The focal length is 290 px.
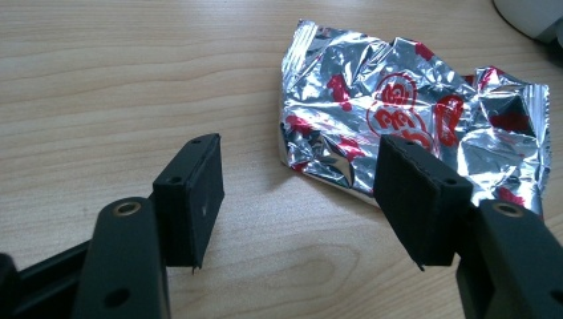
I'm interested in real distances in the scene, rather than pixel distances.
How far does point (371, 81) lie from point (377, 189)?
0.253ft

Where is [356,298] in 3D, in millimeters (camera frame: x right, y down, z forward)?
(31, 58, 120)

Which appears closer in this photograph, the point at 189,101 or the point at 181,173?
the point at 181,173

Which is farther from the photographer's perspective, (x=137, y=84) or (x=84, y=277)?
(x=137, y=84)

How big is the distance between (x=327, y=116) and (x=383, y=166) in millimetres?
50

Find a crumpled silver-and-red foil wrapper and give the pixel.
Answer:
(410, 99)

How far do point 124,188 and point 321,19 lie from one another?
18.1 centimetres

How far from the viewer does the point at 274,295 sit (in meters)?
0.114

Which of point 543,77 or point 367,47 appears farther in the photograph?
point 543,77

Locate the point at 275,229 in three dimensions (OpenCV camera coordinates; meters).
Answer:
(-0.003, 0.031, 0.127)

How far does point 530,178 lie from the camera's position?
0.479 feet

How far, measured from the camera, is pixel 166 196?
0.073 meters

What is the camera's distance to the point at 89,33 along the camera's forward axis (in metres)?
0.160

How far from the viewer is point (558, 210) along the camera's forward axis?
0.567ft

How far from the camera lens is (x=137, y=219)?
6.8 centimetres

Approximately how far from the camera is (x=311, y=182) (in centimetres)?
14.3

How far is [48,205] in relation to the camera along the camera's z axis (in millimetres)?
112

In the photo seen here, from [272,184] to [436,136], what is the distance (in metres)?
0.095
